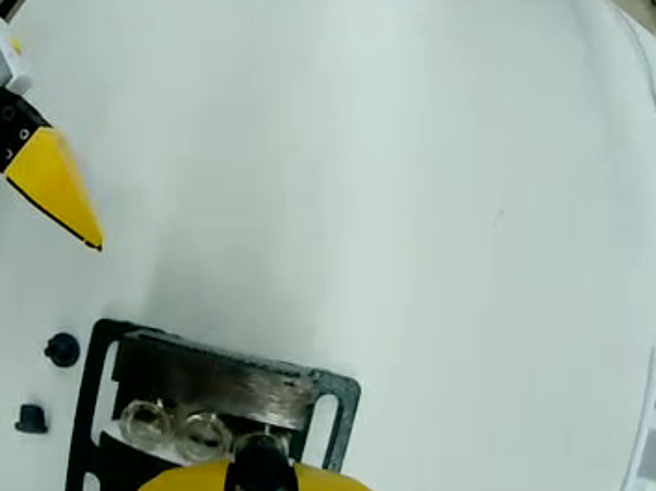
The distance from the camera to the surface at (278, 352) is 18.6 cm.
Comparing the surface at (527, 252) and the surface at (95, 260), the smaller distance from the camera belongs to the surface at (95, 260).
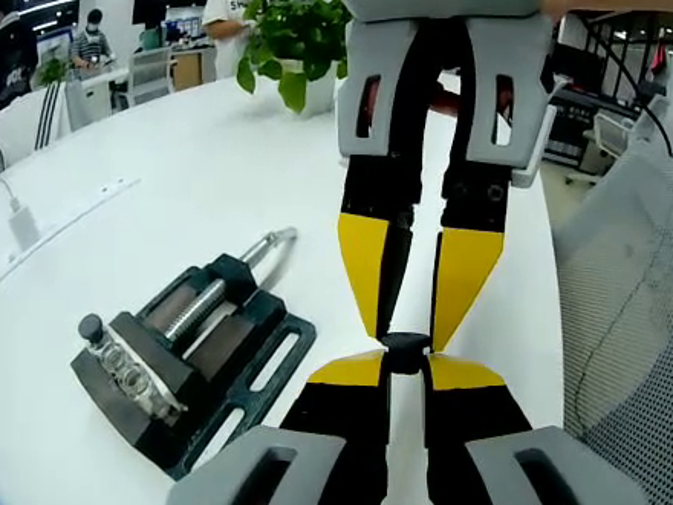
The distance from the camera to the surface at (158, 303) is 24.4 cm.
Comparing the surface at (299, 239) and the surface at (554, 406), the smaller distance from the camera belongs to the surface at (554, 406).
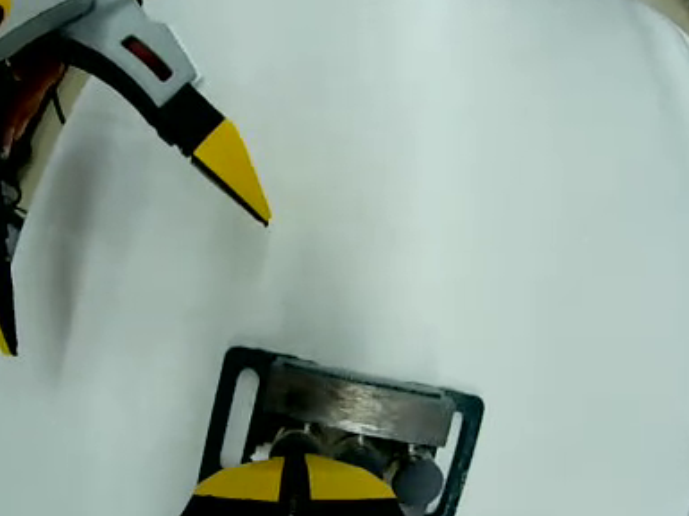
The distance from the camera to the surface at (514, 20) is 26.1 cm.
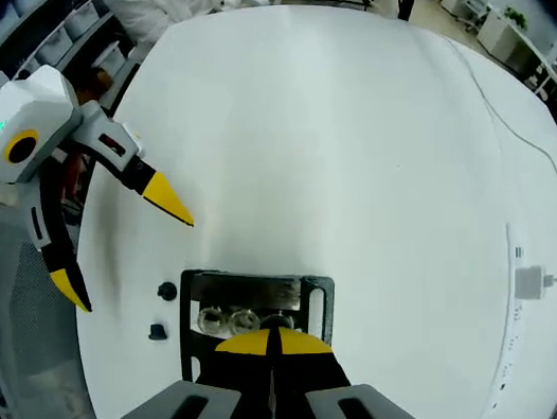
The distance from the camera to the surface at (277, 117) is 23.3 cm.
